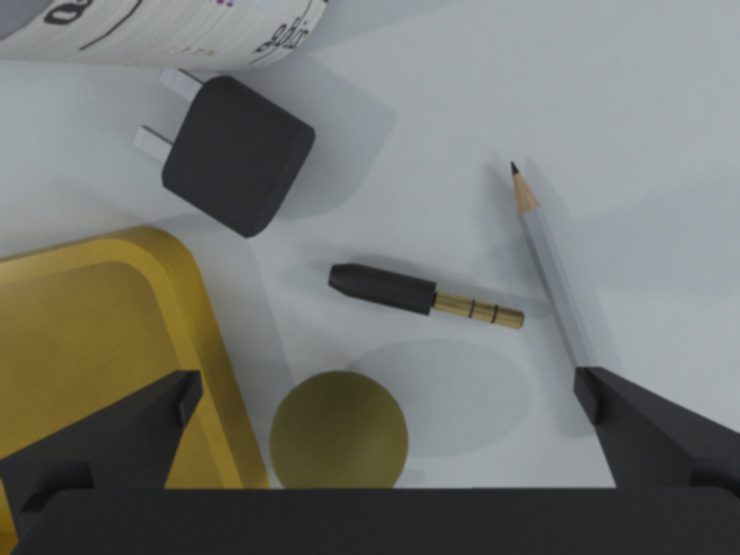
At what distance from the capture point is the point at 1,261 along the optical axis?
0.216 m

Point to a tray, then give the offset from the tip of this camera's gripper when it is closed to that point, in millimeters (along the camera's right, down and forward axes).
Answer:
(117, 352), offset (-101, 2, 75)

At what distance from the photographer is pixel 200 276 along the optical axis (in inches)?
8.70

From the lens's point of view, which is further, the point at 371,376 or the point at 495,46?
the point at 371,376

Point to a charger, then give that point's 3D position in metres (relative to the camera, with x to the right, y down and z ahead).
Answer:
(229,150), at (-0.041, -0.037, 0.179)

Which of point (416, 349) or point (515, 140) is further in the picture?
point (416, 349)

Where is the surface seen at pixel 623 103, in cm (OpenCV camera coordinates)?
(7.5, -5.1, 18.0)

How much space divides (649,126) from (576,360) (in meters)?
0.075

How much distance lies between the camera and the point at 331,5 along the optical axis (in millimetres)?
186

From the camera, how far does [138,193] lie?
21.7 cm

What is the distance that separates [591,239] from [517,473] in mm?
90

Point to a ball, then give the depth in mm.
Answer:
(339,434), 183 mm

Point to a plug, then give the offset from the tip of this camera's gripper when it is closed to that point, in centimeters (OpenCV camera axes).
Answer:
(414, 295), offset (1.0, -2.1, 3.7)

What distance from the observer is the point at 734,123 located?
0.176 metres

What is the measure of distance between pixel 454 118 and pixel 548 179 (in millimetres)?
35

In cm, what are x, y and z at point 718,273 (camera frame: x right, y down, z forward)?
(10.8, -0.1, 19.0)

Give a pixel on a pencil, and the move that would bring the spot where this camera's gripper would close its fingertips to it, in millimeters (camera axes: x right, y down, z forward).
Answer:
(552, 274), offset (53, -28, 31)

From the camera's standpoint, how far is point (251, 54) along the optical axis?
0.164m

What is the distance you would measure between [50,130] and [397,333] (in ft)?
0.465

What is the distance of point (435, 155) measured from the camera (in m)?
0.194

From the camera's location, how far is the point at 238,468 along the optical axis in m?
0.222
